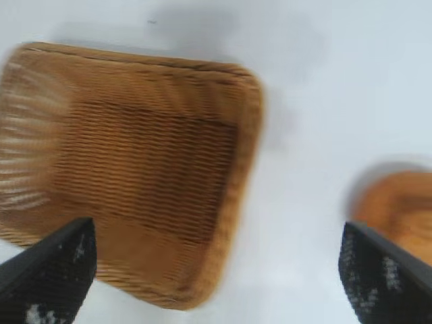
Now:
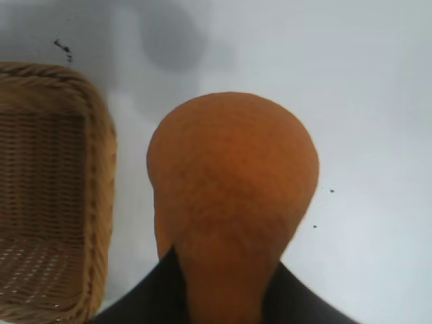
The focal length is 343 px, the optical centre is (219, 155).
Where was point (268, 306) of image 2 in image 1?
on the gripper
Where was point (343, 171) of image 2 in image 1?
out of view
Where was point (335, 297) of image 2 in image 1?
out of view
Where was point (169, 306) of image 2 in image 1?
on the gripper
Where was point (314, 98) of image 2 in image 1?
out of view
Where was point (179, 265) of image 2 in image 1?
on the gripper
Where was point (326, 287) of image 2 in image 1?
out of view
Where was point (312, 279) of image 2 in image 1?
out of view
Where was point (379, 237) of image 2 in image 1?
out of view
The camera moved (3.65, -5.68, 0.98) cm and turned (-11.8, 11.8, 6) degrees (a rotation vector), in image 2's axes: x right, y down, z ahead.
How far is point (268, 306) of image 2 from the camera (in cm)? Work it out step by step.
Same point in image 1: it moves with the camera, so can't triangulate
Depth by eye ~ 6.9 cm
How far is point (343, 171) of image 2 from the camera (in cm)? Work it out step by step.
Same point in image 1: out of view, so can't triangulate
Depth by eye ~ 30.5 cm
